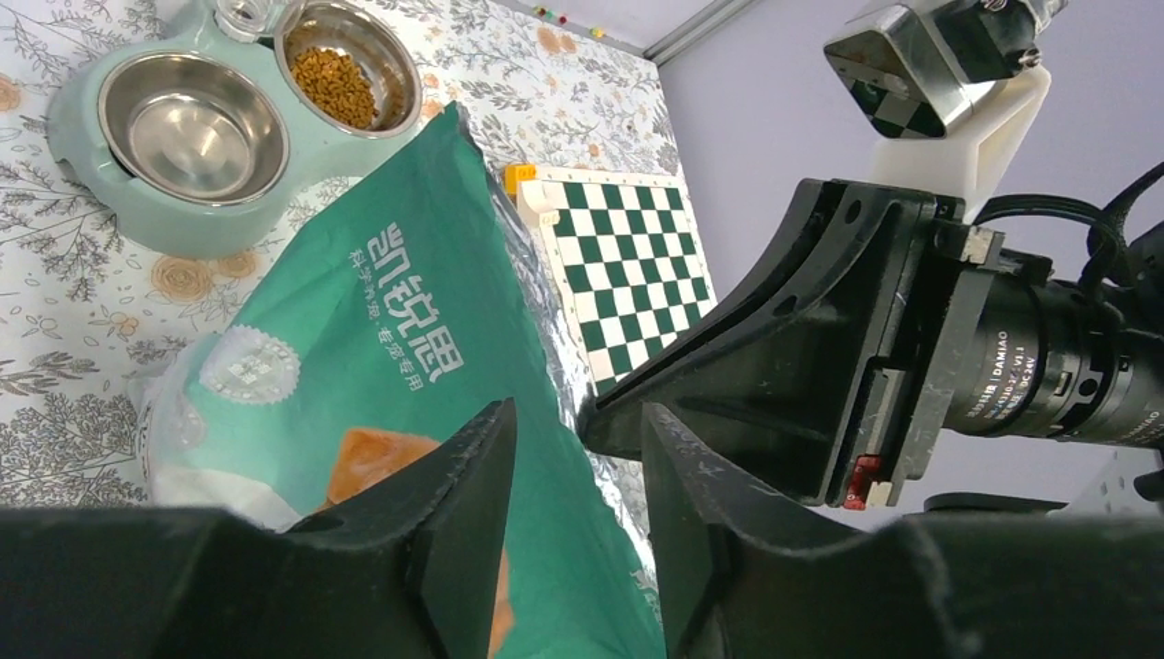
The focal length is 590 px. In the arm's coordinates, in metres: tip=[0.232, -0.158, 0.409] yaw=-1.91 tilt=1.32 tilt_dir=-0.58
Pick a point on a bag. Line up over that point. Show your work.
Bag: pixel (378, 339)
Where the gripper would land: (323, 470)
Error right in the image: about -0.006 m, ignoring height (the point only appears right of the landing spot because of the viewpoint)
Error up in the image: about 0.047 m
Image right, in the arm's axes = (cos(yaw), sin(yaw)) = (cos(-1.91), sin(-1.91)) = (-0.333, -0.943)
Image up, in the arm's axes = (-sin(yaw), cos(yaw)) = (0.943, -0.333)
Move = error right * image right + error up * image up = -0.006 * (-0.333, -0.943) + 0.047 * (0.943, -0.333) = (0.046, -0.010) m
New position = tip + move = (0.232, -0.158) + (0.046, -0.010) = (0.278, -0.168) m
Length of the move = sqrt(0.046^2 + (-0.010)^2) = 0.047 m
Already lined up (within 0.02 m)? 0.047 >= 0.02, so no
